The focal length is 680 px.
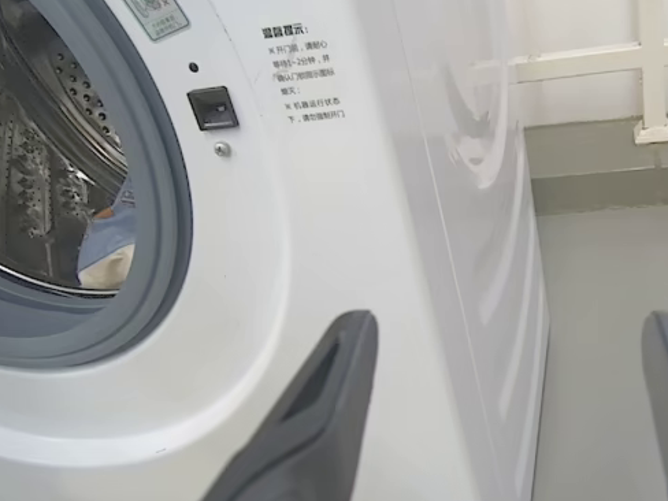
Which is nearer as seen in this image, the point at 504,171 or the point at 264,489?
the point at 264,489

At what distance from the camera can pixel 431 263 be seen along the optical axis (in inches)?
14.30

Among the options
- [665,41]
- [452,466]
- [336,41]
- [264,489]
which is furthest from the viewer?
[665,41]

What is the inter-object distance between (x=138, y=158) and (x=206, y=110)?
0.166 feet

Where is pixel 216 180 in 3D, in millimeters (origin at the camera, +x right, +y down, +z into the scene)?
(-61, -38, 383)

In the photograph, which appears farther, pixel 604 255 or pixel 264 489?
pixel 604 255

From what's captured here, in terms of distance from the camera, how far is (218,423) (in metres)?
0.465

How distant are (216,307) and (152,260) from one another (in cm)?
4.6

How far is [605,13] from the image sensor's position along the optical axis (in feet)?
3.148

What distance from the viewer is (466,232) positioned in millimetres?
427

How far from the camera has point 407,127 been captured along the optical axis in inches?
13.20

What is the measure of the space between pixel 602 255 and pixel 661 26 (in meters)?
0.356

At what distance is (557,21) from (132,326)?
2.664 ft

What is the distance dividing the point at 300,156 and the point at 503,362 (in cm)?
25.8

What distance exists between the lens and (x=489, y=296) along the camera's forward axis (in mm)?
479

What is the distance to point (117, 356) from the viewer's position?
49.6cm

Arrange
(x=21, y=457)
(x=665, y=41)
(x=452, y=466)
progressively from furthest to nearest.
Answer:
1. (x=665, y=41)
2. (x=21, y=457)
3. (x=452, y=466)

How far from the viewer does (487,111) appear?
488 millimetres

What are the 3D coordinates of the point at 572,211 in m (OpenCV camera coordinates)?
(0.391, -0.064, 1.060)

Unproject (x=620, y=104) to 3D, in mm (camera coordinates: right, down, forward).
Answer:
(475, -245, 1049)

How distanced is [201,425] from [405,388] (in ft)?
0.512

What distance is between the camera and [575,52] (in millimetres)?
978

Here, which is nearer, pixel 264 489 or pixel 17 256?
pixel 264 489
